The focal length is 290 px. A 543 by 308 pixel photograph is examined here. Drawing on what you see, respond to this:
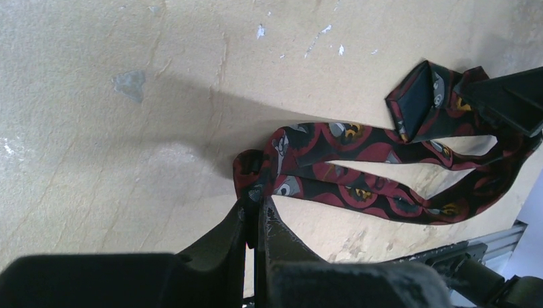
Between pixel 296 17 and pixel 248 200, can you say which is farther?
pixel 296 17

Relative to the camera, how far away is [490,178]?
0.349 meters

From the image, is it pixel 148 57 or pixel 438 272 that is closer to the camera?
pixel 148 57

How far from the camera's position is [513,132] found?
0.339 m

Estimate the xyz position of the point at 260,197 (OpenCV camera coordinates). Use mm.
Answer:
(-6, 22, 144)

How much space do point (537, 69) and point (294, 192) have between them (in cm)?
24.6

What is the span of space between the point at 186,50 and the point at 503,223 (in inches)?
27.61

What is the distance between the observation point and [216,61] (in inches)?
6.94

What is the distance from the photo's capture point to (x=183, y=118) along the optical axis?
0.586ft

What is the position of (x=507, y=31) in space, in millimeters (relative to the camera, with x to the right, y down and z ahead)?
(275, -143, 330)

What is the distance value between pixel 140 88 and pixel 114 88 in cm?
1.3

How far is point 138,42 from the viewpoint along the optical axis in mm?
152

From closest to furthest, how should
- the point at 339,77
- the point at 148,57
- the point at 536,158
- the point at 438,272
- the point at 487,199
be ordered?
the point at 148,57
the point at 339,77
the point at 487,199
the point at 438,272
the point at 536,158

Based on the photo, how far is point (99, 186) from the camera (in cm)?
16.8

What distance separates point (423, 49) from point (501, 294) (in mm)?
397

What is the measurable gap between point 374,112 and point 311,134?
76 millimetres

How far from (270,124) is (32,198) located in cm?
14.8

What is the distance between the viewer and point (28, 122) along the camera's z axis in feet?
0.460

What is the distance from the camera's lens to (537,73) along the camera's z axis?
25.6 cm

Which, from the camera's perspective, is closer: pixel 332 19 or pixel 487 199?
pixel 332 19

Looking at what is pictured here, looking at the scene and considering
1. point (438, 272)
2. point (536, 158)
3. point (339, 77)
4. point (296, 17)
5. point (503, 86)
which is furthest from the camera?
point (536, 158)

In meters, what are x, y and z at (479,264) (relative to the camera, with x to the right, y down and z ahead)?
(0.345, 0.182, 0.469)

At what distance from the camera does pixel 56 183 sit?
15.6cm
